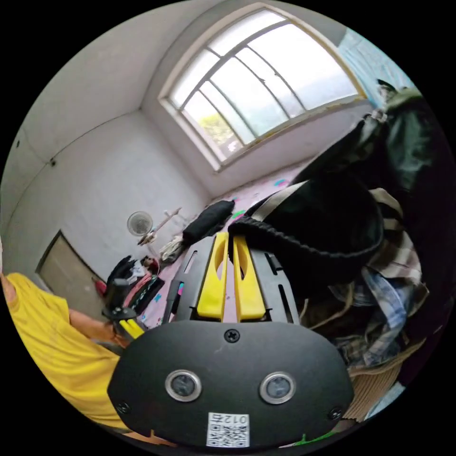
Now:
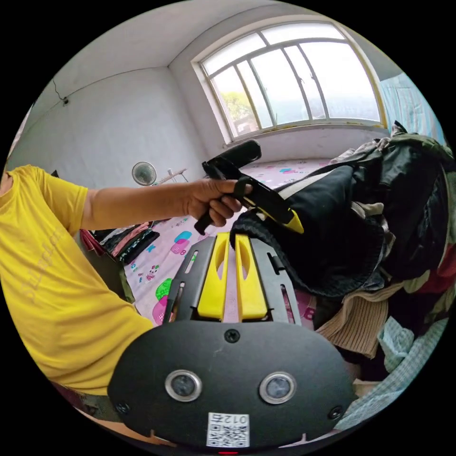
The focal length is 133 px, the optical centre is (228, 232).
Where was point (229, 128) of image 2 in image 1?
[214, 153]
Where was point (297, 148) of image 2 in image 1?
[287, 154]
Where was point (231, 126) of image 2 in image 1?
[216, 150]
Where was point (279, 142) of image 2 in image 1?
[266, 153]
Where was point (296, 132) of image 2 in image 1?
[279, 137]
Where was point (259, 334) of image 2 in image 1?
on the gripper
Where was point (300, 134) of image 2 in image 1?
[284, 137]
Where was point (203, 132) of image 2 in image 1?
[192, 166]
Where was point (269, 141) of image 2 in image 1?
[257, 155]
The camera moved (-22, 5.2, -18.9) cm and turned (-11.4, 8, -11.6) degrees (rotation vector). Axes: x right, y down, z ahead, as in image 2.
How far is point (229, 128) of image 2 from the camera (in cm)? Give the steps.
In image 1: (214, 153)
Lens distortion: too large to triangulate
Depth by eye ≈ 218.1 cm
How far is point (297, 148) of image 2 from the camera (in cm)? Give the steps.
In image 1: (287, 154)
Lens distortion: too large to triangulate
Depth by eye ≈ 167.2 cm
